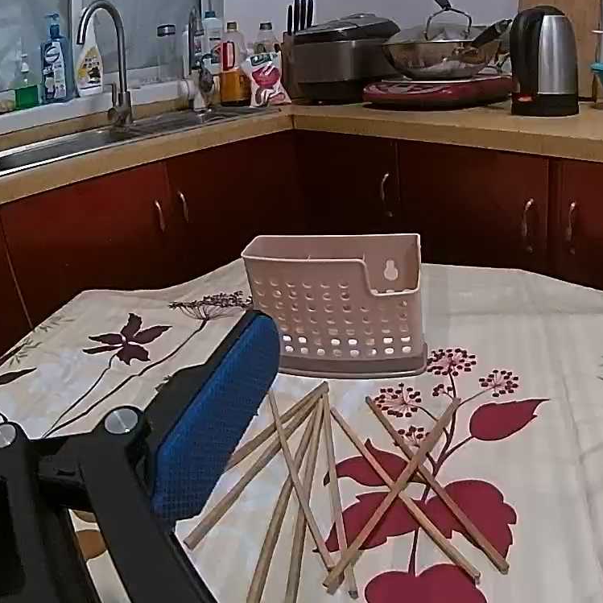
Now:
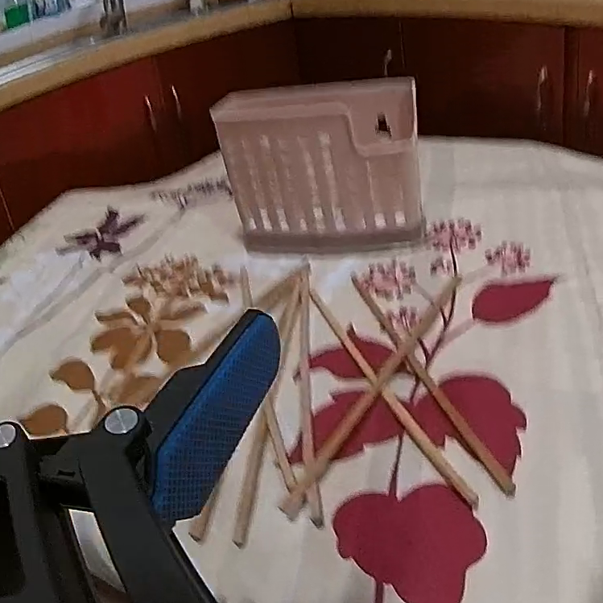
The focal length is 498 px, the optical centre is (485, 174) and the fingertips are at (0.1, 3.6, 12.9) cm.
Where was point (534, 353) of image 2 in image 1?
[522, 463]
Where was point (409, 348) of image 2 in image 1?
[419, 459]
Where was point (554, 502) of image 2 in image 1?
[539, 577]
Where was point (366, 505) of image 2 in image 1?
[391, 581]
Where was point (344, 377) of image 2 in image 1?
[367, 484]
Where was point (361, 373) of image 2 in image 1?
[380, 479]
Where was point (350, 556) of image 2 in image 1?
out of view
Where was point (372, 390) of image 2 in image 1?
[390, 494]
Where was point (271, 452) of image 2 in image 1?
[311, 540]
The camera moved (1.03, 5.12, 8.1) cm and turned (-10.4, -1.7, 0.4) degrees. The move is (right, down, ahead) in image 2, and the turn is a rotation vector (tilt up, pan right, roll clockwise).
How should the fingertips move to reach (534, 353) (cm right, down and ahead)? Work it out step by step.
Same point in image 1: (522, 463)
Lens distortion: too large to triangulate
Estimated depth ≈ 33.8 cm
Right of the camera ≈ 3.4 cm
Down from the camera ≈ 12.8 cm
From the fingertips = (right, down, depth) - fingertips = (3.4, 12.8, 33.8) - (0.1, 3.6, 12.9) = (3.3, 9.2, 20.9) cm
Is that point where the fingertips would close? no
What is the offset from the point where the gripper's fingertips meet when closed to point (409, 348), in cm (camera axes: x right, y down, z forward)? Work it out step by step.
Same point in image 1: (419, 459)
Lens distortion: too large to triangulate
Estimated depth ≈ 33.4 cm
Right of the camera ≈ -5.4 cm
Down from the camera ≈ 12.3 cm
From the fingertips = (right, down, depth) - fingertips = (-5.4, 12.3, 33.4) - (0.1, 3.6, 12.9) = (-5.5, 8.7, 20.5) cm
Is that point where the fingertips would close? no
